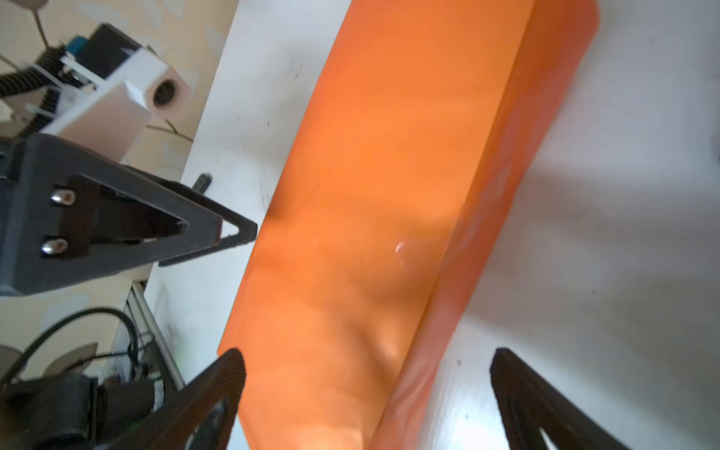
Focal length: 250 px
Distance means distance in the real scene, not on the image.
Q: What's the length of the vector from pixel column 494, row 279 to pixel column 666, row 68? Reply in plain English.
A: I'd say 13.5 centimeters.
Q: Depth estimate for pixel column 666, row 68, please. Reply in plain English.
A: 12.9 centimeters.
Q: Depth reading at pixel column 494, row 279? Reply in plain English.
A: 15.6 centimeters, roughly.
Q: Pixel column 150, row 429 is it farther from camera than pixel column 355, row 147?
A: nope
